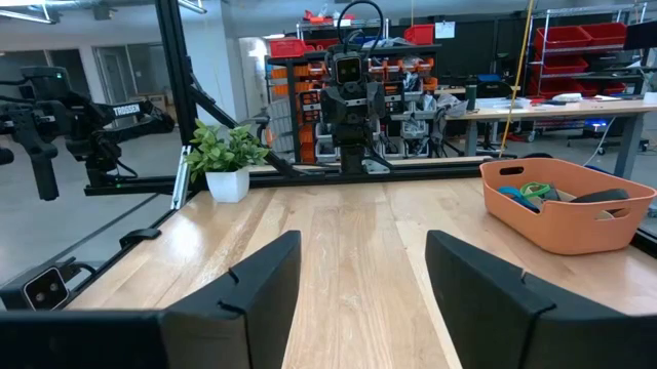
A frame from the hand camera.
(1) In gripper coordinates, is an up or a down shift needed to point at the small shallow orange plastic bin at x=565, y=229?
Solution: down
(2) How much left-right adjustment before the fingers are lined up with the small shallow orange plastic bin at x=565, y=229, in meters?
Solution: 0.279 m to the right
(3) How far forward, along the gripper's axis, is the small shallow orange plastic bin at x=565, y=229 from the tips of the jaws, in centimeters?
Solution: 26.9 cm
